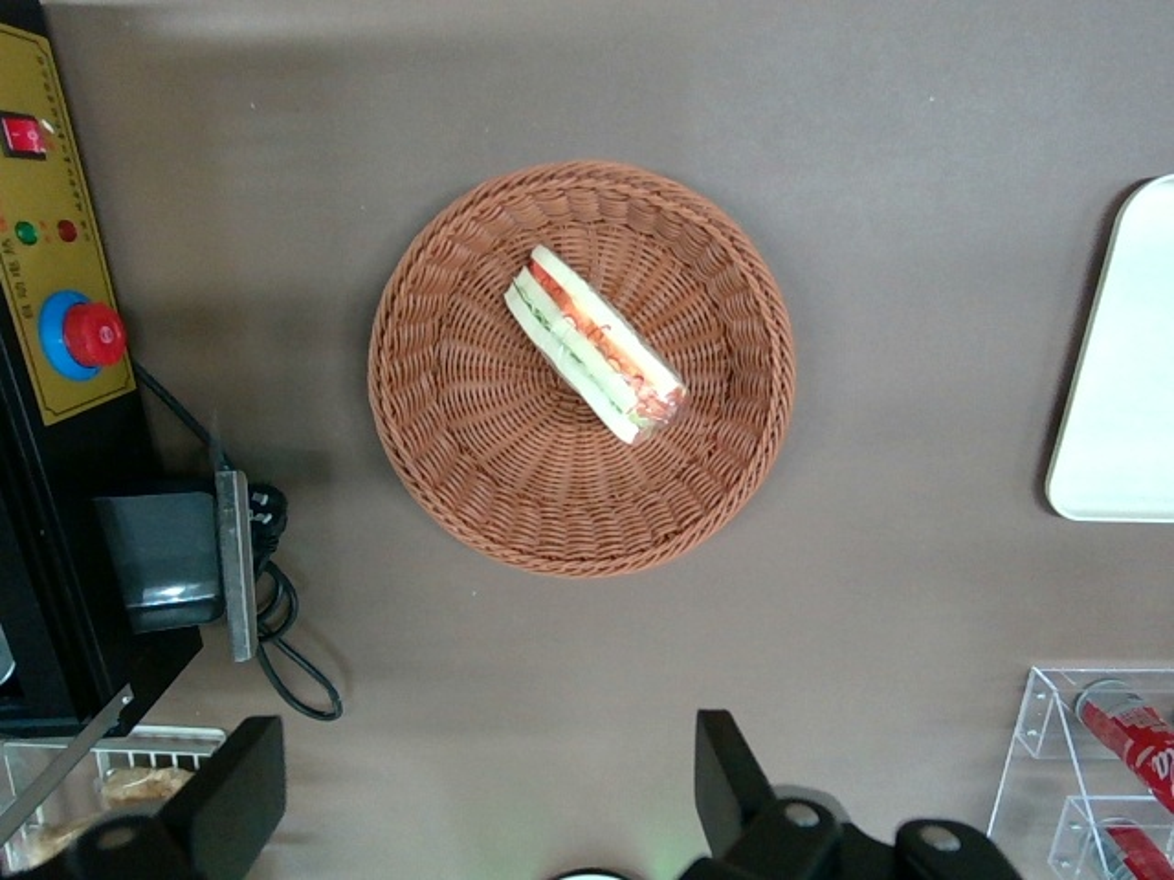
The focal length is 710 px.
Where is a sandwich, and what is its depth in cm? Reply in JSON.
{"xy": [591, 341], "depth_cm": 43.6}
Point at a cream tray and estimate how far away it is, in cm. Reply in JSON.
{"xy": [1119, 367], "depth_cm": 54.4}
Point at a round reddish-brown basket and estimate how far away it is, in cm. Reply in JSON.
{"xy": [443, 442], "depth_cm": 53.7}
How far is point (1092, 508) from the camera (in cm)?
58.2
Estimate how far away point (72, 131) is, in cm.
48.3
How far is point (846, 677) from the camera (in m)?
0.641
